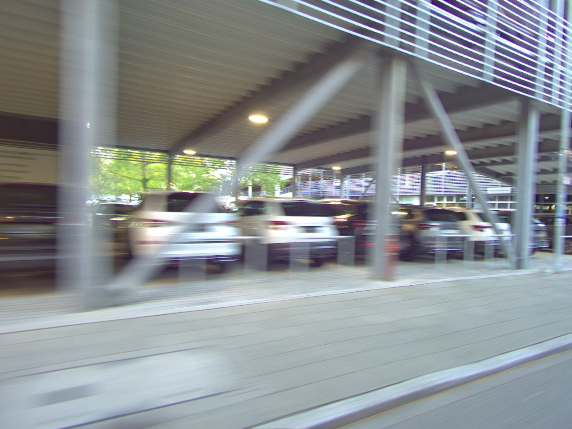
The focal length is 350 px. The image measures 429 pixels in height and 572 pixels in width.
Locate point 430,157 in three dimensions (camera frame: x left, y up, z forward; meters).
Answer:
(-9.95, 3.76, 24.26)

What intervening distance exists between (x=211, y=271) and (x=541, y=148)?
755 inches

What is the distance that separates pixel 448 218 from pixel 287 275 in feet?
17.8

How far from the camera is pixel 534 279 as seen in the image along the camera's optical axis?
742cm

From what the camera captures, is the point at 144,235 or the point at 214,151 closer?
the point at 144,235

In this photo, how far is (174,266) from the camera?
750cm

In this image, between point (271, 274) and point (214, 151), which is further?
point (214, 151)

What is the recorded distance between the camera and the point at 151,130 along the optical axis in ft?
64.0

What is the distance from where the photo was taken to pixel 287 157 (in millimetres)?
28295

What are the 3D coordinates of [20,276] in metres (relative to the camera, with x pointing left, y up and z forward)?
(4.53, -1.01, 5.96)

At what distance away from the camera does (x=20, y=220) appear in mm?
4874

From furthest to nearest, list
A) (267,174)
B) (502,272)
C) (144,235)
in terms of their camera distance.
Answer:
1. (267,174)
2. (502,272)
3. (144,235)

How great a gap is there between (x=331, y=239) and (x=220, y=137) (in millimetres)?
14862

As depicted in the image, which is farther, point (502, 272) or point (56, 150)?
point (56, 150)

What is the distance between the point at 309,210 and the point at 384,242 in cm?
162

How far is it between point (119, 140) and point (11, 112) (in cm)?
662

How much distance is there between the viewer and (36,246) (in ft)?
15.9

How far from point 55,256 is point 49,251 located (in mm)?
106

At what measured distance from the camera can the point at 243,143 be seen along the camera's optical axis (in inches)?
906

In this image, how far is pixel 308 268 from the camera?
7567mm

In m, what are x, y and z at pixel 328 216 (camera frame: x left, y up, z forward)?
(-0.94, -0.04, 7.85)

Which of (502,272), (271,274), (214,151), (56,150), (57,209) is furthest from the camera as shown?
(214,151)

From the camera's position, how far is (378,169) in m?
7.11
